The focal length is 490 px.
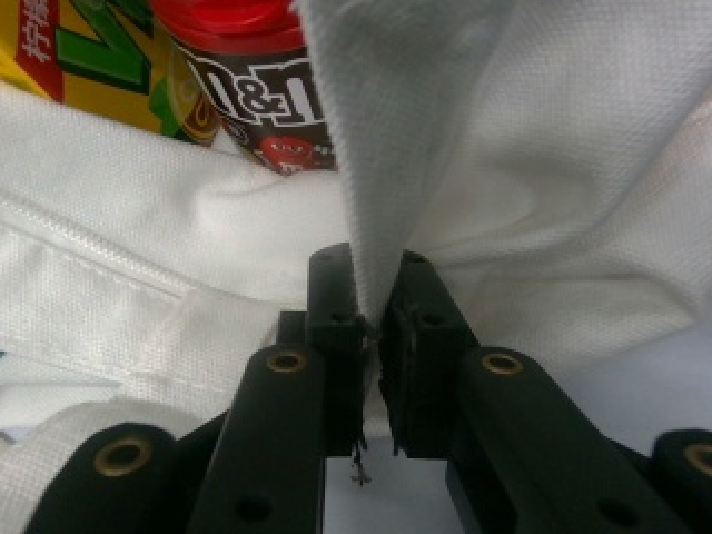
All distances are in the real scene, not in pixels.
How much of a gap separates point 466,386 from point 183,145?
0.087m

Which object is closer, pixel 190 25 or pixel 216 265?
pixel 190 25

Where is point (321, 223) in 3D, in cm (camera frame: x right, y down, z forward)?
(-0.8, -1.0, 11.0)

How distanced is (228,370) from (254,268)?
0.025 m

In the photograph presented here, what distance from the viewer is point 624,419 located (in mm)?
115

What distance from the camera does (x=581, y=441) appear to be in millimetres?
55

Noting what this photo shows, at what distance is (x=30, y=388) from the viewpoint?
4.21 inches

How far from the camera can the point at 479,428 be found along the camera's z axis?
0.198 ft

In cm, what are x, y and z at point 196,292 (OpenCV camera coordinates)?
(-3.7, 0.6, 10.9)

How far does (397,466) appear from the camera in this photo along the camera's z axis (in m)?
0.115

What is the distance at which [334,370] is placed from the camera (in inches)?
2.94

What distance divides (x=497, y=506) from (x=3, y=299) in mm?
108

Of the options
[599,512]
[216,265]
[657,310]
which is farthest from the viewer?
[216,265]

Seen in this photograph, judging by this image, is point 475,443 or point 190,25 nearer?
point 475,443

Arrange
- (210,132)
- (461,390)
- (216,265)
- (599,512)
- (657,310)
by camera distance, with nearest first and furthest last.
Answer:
(599,512) → (461,390) → (657,310) → (216,265) → (210,132)

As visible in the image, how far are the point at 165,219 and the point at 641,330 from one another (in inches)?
4.02

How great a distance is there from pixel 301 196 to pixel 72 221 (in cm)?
5.4

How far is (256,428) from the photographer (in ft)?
0.184

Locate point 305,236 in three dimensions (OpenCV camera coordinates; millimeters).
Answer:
(-11, -7, 108)

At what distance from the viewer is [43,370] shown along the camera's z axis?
0.110 metres

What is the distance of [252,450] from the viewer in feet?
0.173

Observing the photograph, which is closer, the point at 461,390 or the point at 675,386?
the point at 461,390

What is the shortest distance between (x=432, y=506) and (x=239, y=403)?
0.239 feet
